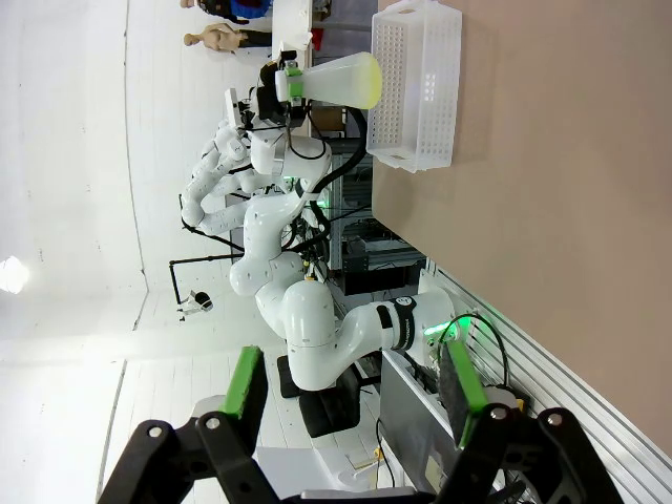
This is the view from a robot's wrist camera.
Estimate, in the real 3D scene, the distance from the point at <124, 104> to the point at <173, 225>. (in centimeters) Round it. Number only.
163
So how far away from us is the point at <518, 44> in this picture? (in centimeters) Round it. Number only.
41
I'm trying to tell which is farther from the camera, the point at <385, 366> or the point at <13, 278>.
point at <13, 278>
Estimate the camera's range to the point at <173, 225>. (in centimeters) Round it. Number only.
443
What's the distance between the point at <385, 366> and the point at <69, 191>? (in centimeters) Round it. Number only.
455
